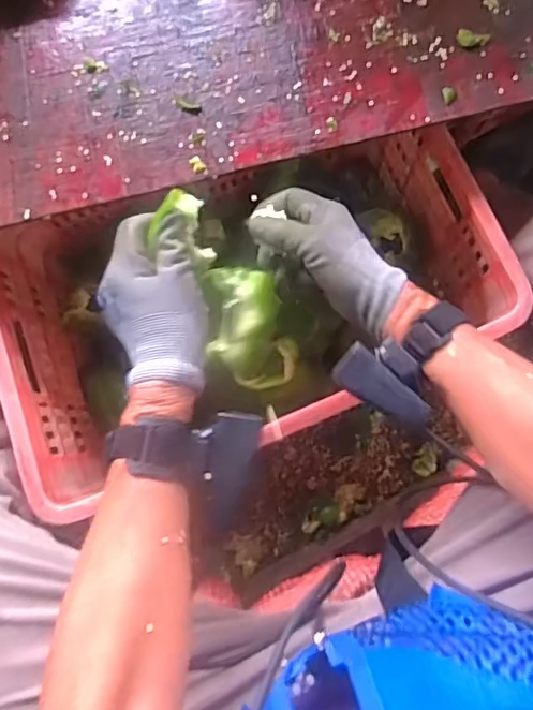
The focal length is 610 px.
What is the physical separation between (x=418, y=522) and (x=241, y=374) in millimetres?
238

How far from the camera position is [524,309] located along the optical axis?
589 millimetres

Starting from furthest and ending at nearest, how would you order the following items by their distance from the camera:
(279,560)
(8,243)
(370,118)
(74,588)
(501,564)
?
(279,560) → (8,243) → (370,118) → (501,564) → (74,588)

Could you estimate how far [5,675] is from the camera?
44.2 cm

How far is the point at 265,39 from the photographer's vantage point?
572mm

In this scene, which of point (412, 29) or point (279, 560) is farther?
point (279, 560)

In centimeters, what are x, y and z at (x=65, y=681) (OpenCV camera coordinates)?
(-10.1, 16.2, 36.0)

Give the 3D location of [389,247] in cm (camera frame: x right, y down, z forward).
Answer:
(15.8, -13.9, 75.7)

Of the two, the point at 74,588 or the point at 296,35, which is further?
the point at 296,35

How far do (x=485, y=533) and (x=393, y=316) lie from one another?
0.625 feet

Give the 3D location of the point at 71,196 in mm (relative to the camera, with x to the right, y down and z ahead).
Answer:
(-176, -146, 555)

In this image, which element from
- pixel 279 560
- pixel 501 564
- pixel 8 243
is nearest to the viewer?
pixel 501 564

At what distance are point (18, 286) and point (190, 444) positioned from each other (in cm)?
38.2

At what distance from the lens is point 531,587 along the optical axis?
0.53m

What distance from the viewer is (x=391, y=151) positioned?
77.1 centimetres

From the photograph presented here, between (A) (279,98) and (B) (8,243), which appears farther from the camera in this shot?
(B) (8,243)

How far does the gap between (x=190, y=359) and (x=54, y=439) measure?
296 millimetres

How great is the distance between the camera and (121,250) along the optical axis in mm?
418

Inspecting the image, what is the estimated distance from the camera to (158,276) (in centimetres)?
41.5

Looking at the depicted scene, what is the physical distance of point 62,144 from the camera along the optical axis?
0.56m

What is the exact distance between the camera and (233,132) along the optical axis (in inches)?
21.96

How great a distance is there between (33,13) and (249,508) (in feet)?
2.10

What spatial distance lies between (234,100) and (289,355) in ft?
0.94
